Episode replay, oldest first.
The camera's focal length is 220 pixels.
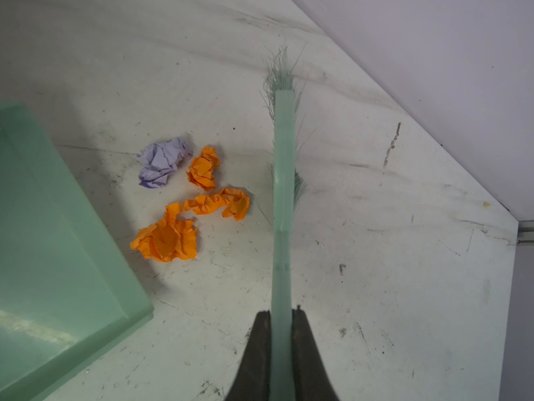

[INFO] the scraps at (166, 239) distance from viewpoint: 170mm.
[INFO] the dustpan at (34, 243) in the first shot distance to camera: 153mm.
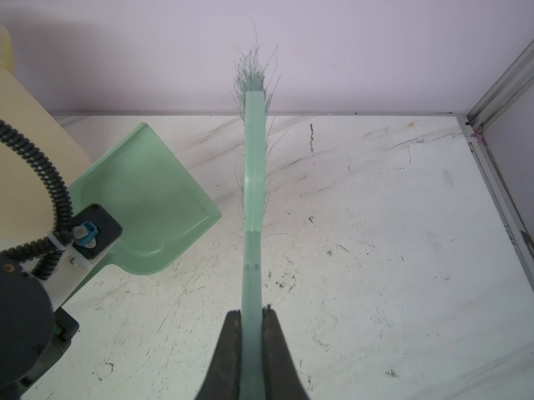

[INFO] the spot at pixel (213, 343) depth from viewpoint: 300mm.
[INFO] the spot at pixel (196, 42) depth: 391mm.
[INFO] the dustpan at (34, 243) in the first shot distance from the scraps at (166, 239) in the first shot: 78mm.
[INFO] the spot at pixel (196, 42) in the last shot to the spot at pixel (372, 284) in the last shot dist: 472mm.
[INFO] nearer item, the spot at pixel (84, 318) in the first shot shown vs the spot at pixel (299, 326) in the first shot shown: The spot at pixel (299, 326) in the first shot shown.
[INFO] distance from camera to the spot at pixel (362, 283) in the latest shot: 333mm.
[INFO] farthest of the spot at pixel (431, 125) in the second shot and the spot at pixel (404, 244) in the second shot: The spot at pixel (431, 125) in the second shot.
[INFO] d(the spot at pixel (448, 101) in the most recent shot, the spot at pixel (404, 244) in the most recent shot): 315mm.
